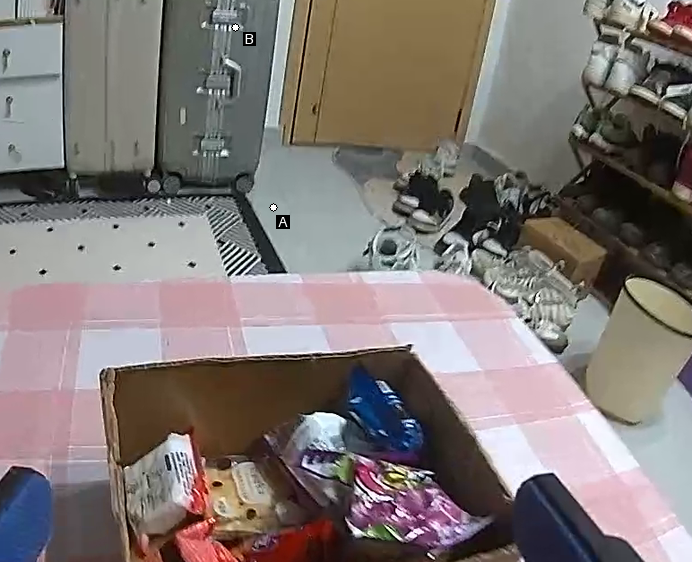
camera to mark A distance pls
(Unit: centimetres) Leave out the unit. 221
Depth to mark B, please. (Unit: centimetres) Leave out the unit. 184
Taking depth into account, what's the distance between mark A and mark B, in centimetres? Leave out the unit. 73
